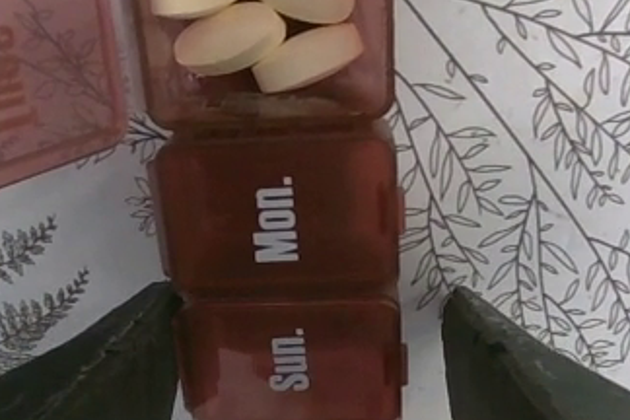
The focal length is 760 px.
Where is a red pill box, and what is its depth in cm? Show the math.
Pixel: (267, 366)
Opposite edges: (182, 369), (406, 364)
Apparent size = √((406 − 182)² + (369 − 364)²) = 224 px
Real size ≈ 4.0 cm
Distance from the camera = focal length × real size ÷ apparent size = 760 × 4.0 ÷ 224 = 13.6 cm
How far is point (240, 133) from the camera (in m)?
0.121
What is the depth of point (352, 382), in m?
0.134
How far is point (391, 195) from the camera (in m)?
0.122
